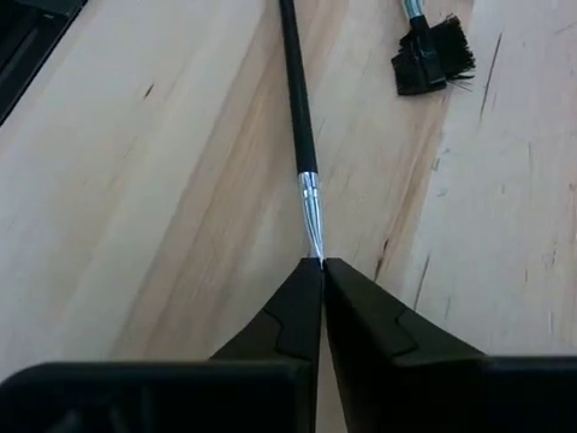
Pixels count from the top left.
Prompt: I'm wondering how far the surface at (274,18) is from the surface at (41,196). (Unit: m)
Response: Straight line: 0.092 m.

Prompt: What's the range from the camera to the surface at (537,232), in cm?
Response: 10.6 cm, roughly.

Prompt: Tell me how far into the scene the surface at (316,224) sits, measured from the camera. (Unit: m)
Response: The surface at (316,224) sits about 0.109 m away.

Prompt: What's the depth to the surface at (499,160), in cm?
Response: 11.3 cm, roughly.

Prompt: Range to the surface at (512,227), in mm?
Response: About 106 mm.

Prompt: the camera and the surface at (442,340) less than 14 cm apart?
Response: Yes

